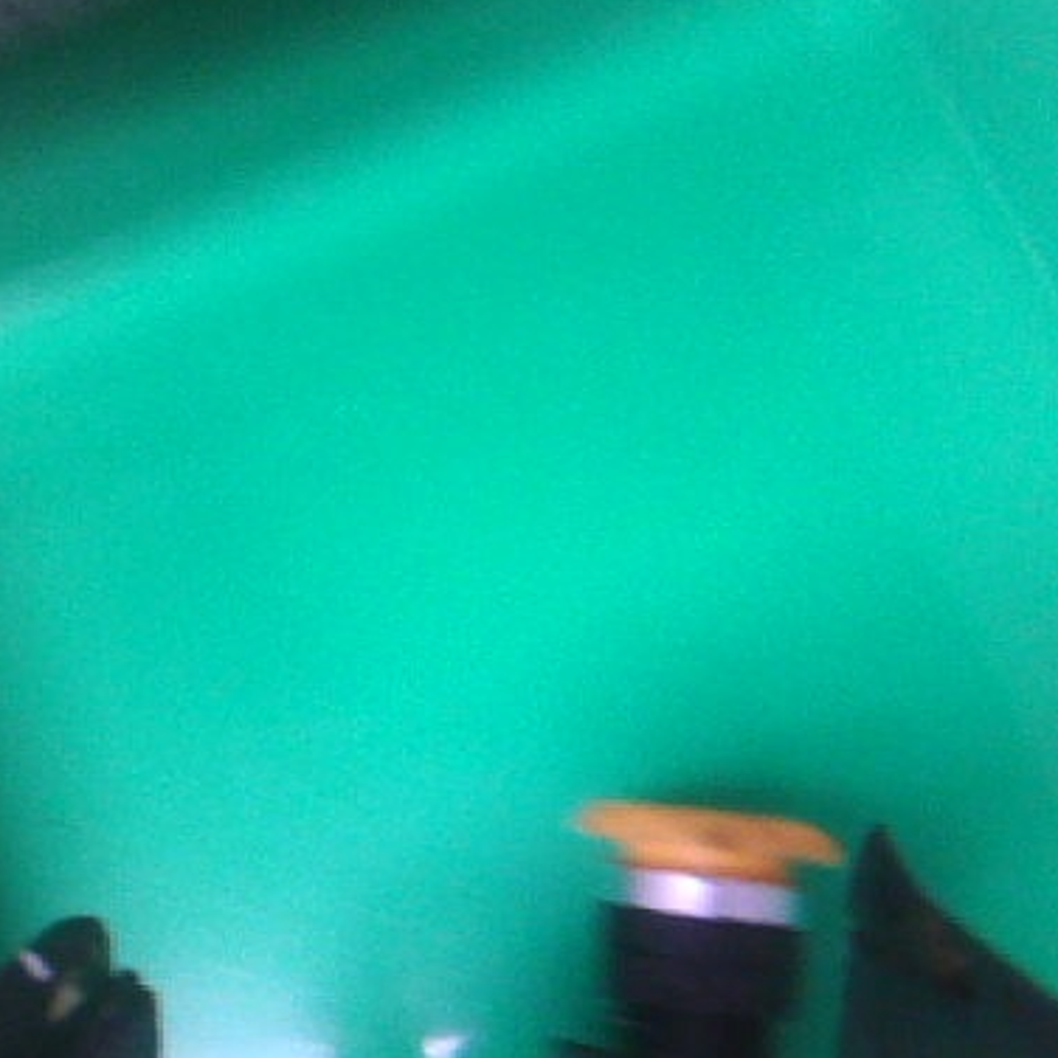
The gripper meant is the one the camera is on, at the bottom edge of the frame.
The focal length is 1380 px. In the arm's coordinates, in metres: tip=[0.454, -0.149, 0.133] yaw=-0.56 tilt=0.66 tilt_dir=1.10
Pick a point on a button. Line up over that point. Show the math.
Button: pixel (699, 1042)
Where the gripper would land: (542, 1033)
Offset right in the picture ≈ 0.023 m
Offset up in the picture ≈ -0.002 m
Picture right, in the arm's axes = (cos(yaw), sin(yaw)) = (cos(-0.56), sin(-0.56)) = (0.847, -0.531)
Picture up, in the arm's axes = (-sin(yaw), cos(yaw)) = (0.531, 0.847)
Move = offset right · picture right + offset up · picture up = 0.023 · (0.847, -0.531) + (-0.002) · (0.531, 0.847) = (0.018, -0.014) m
Target = tip + move = (0.454, -0.149) + (0.018, -0.014) = (0.472, -0.163) m
Length of the move = √(0.018² + (-0.014)²) = 0.023 m
Lined up before the move (within 0.02 m)? 0.023 ≥ 0.02, so no
